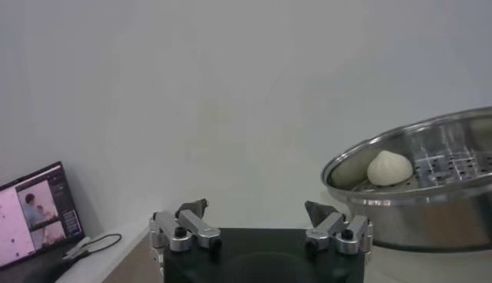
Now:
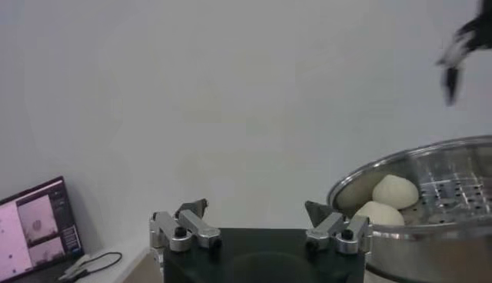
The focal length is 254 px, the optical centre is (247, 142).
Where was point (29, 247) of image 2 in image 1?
[31, 231]
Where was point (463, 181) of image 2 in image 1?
[456, 155]
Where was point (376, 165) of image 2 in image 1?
[372, 142]
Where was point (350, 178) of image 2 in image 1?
[345, 155]
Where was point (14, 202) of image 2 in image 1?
[13, 188]
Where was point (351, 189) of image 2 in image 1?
[346, 166]
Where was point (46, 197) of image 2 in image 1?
[45, 182]
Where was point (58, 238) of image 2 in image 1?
[59, 222]
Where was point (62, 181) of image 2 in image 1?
[60, 166]
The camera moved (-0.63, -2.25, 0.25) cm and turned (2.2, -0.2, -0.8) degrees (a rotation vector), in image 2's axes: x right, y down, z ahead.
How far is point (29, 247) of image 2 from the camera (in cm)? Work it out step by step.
In image 1: (31, 231)
Lens distortion: small
With the camera's turn undone = (31, 231) rotated by (-2.2, 0.2, 0.8) degrees = (28, 239)
Disparity in y = 239 - 247 = -8 px, too small to triangulate
Depth by eye ≈ 72.6 cm
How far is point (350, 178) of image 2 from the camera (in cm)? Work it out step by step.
In image 1: (345, 155)
Lens distortion: small
With the camera's turn undone = (345, 155) rotated by (-2.2, 0.2, 0.8) degrees = (346, 166)
Disparity in y = 166 - 178 = -12 px
Pixels from centre = 166 - 142 = 24 px
Depth = (focal length · move down - pixels from centre · move ahead) / disparity = (254 · (-2.25) - 24 · 0.25) / (-12) = (-571.5 - 6) / (-12) = -577.5 / (-12) = 48.1 cm
